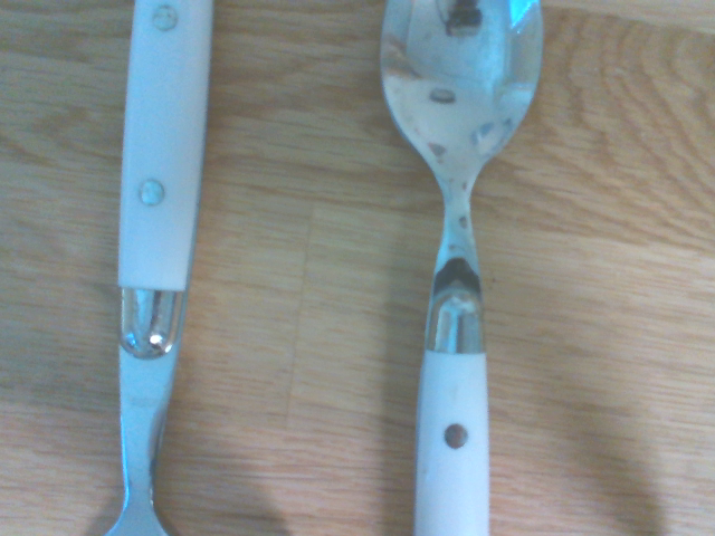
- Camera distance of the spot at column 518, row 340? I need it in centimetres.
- Depth: 15.3 centimetres.
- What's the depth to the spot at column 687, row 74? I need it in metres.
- Estimated at 0.157 metres.
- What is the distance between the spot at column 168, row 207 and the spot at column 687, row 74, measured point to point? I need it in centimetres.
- The distance is about 12.0 centimetres.
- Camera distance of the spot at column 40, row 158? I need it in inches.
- It's 5.8 inches away.
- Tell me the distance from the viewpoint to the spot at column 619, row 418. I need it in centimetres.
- It's roughly 15.4 centimetres from the lens.
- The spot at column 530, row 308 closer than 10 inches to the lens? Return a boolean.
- true
